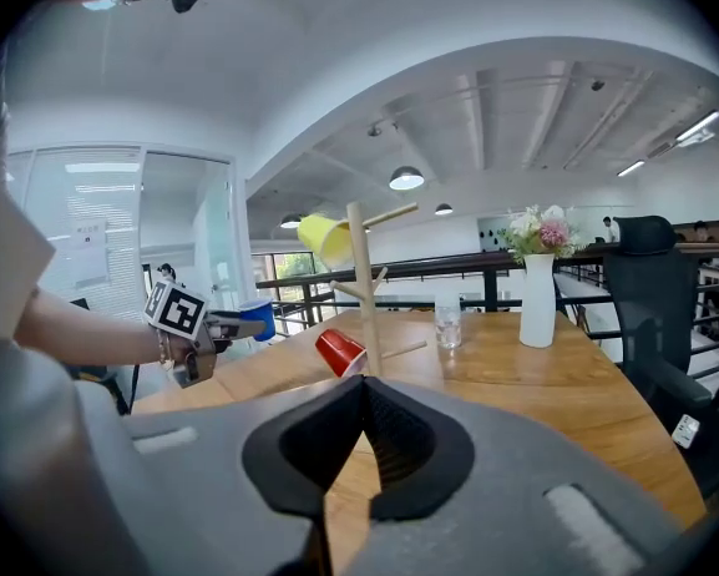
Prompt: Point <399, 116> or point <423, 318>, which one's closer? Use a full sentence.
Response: Of point <423, 318> and point <399, 116>, nearest the camera position is point <423, 318>.

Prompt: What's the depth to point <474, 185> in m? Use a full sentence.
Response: As far as I can tell, point <474, 185> is 4.86 metres from the camera.

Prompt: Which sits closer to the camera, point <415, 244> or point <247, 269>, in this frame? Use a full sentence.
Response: When point <415, 244> and point <247, 269> are compared by distance to the camera, the closer is point <247, 269>.

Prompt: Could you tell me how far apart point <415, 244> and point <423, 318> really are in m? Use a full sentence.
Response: Measured point to point, point <415, 244> and point <423, 318> are 6.31 metres apart.

